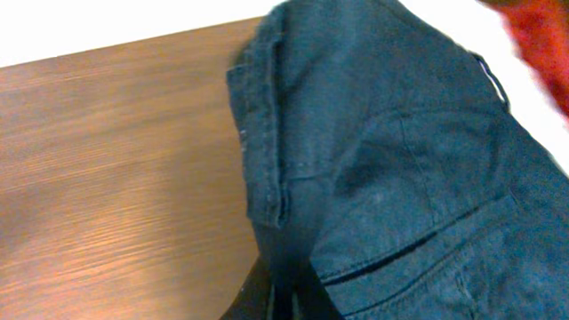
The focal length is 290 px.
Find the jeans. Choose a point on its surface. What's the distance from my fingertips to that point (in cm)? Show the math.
Where the fingertips would meet: pixel (281, 264), depth ≈ 9.5 cm
Jeans: pixel (390, 152), depth ≈ 27.4 cm
Forward = object depth - fingertip depth = 27.4 - 9.5 = 17.9 cm
Right of the fingertips ≈ 10.4 cm
Down from the fingertips ≈ -4.1 cm
Straight-line distance = √(forward² + right² + down²) = √(17.9² + 10.4² + (-4.1)²) = 21.1 cm
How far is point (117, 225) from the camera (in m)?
0.27
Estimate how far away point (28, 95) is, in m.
0.31
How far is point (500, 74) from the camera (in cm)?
30.5
